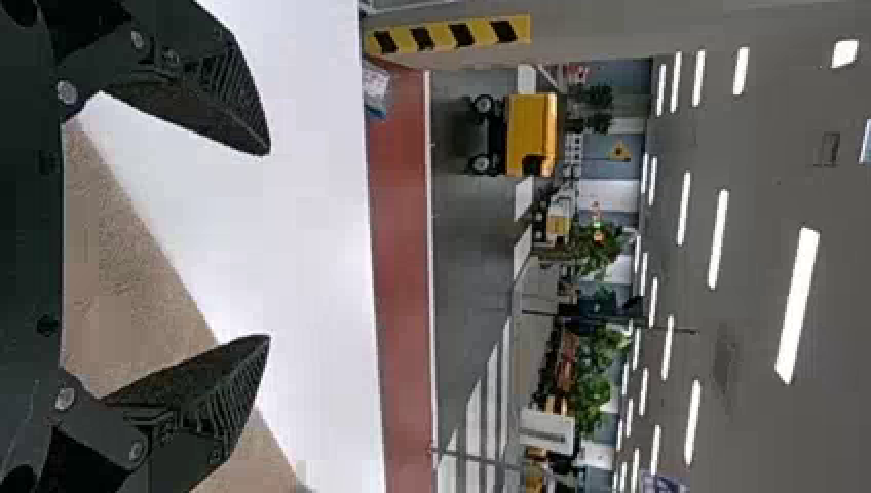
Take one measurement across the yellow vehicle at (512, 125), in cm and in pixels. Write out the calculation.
Physical size: about 70.5 cm
Endpoints: (512, 95), (512, 175)
Size in the image = 175 - 95 = 80 px
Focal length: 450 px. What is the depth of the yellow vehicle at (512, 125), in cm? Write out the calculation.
Distance from the camera = focal length * physical size / size in the image = 450 * 70.5 / 80 = 396.6 cm
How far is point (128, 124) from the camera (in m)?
0.300
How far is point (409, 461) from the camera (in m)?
3.191
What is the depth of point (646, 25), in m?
1.733
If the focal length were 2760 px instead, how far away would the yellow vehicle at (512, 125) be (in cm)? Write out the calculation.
Distance from the camera = focal length * physical size / size in the image = 2760 * 70.5 / 80 = 2432.2 cm
